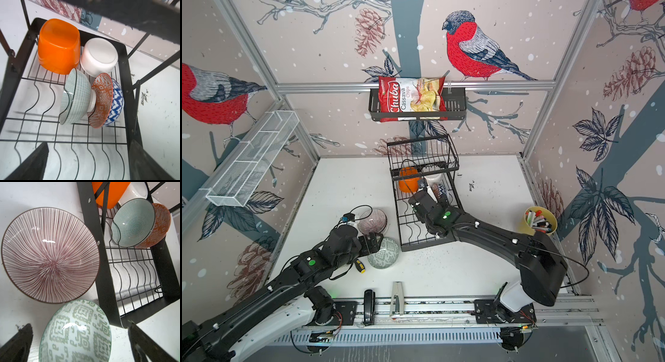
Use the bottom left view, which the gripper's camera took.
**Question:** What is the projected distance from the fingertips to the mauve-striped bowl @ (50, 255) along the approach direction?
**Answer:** About 10 cm, forward only.

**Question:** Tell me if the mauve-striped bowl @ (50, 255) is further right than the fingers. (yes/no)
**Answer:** no

